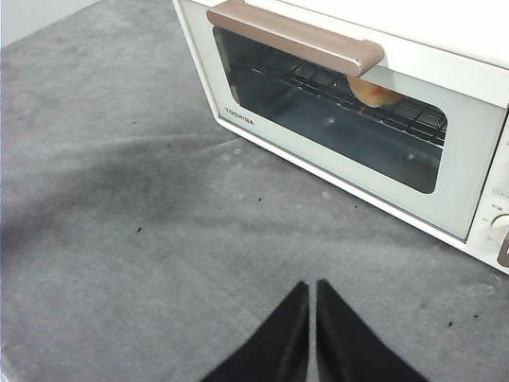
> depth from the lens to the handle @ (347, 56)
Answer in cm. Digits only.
25.4
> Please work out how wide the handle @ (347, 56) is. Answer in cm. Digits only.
2.3
